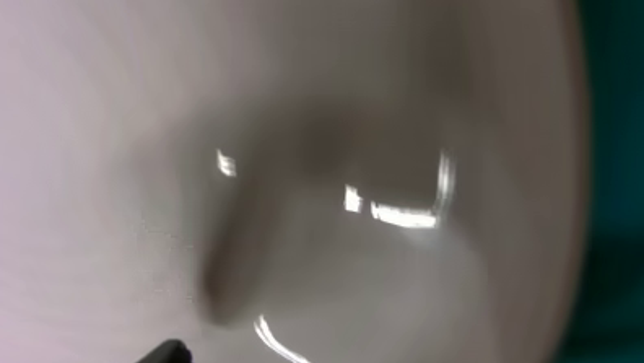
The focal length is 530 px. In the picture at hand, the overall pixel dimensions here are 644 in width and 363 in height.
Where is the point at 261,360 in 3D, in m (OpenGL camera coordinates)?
(-0.012, -0.035, -0.104)

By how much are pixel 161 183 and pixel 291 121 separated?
0.090 feet

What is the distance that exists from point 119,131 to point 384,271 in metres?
0.049

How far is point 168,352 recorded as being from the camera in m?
0.087

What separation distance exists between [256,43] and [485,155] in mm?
35

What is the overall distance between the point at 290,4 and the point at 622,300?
67mm

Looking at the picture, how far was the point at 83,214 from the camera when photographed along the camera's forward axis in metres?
0.100

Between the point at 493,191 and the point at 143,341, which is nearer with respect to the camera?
the point at 493,191

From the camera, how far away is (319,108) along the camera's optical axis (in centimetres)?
7.4

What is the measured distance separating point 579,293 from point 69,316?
0.103 m

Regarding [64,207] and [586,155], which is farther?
[64,207]

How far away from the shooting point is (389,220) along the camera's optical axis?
0.080 meters

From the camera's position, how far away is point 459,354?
0.089 m

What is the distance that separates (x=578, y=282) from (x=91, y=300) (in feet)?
0.305

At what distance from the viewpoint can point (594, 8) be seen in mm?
61

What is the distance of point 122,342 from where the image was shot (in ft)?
0.374

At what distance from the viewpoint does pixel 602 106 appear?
6.6 cm

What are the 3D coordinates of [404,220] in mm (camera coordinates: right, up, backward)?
(12, -6, -79)

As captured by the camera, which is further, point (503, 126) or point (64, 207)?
point (64, 207)

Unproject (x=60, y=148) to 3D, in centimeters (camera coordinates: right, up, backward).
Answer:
(-4.7, 0.6, -9.5)

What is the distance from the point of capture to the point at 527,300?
0.269 ft
